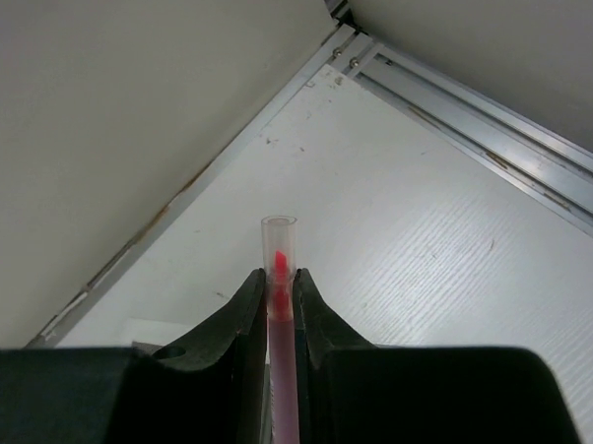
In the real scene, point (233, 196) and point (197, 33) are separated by 16.9 centimeters, point to point.
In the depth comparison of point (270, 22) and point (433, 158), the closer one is point (433, 158).
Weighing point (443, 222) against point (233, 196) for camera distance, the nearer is point (443, 222).
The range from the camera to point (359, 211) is 37.1 centimeters.
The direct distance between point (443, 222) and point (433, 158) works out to 6.3 centimeters.
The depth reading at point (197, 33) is 38.8 centimeters.
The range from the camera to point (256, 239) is 40.5 centimeters.
